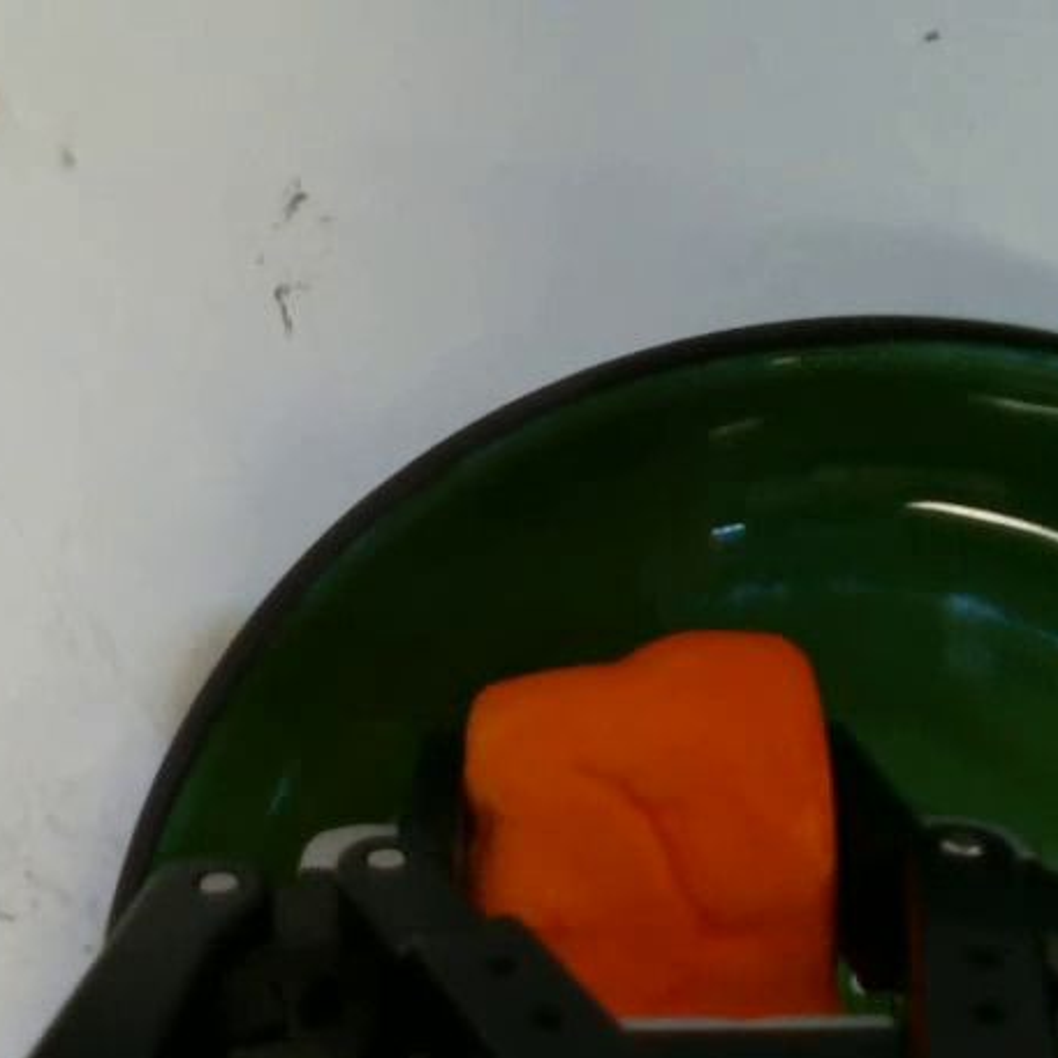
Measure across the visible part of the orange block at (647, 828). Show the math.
True size ≈ 4.0 cm
Endpoints: (475, 837), (831, 819)
Size in pixels = √((831 − 475)² + (837 − 819)²) = 356 px
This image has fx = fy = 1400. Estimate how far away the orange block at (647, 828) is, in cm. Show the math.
Distance = focal length × true size ÷ size in pixels = 1400 × 4.0 ÷ 356 = 15.7 cm
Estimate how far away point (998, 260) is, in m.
0.239
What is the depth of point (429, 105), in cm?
26.3
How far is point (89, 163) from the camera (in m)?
0.273
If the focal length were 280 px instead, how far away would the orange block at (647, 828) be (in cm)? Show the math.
Distance = focal length × true size ÷ size in pixels = 280 × 4.0 ÷ 356 = 3.1 cm
